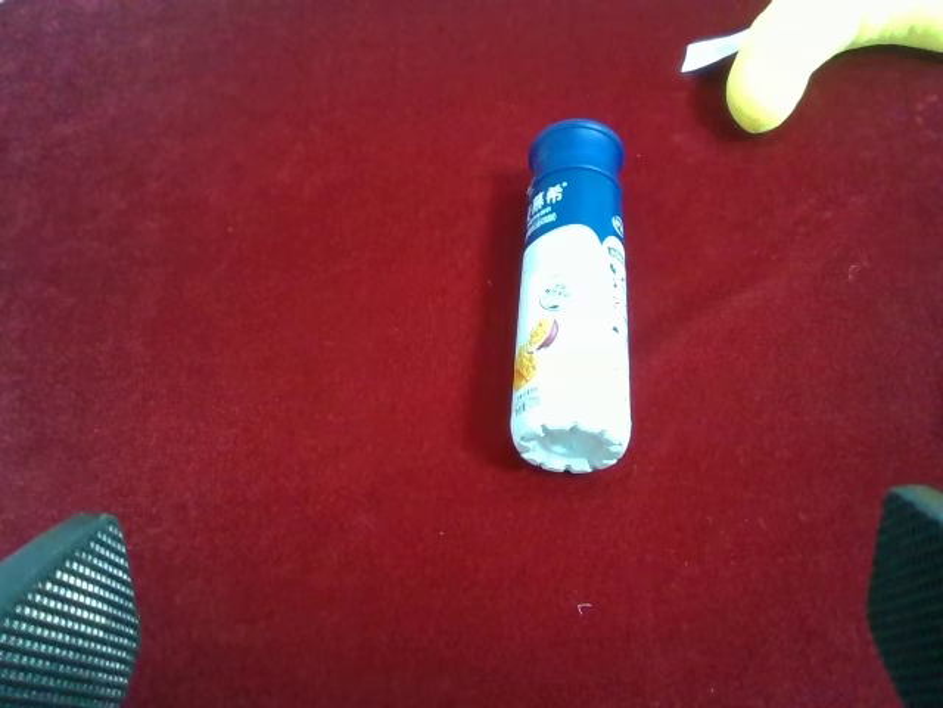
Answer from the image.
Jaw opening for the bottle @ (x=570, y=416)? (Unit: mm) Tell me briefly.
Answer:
Edge to edge, the bottle @ (x=570, y=416) spans 47 mm.
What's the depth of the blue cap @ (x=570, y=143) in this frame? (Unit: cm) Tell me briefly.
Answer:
The blue cap @ (x=570, y=143) lies at roughly 44.1 cm from the camera.
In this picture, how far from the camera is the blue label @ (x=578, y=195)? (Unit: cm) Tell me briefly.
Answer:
The camera is separated from the blue label @ (x=578, y=195) by 41.9 cm.
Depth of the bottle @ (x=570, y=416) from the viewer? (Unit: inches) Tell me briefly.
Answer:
The bottle @ (x=570, y=416) appears at a camera distance of 13.8 in.
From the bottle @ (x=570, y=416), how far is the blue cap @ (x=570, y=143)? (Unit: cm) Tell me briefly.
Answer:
Measured in 3D, the distance from the bottle @ (x=570, y=416) to the blue cap @ (x=570, y=143) is 15.7 cm.
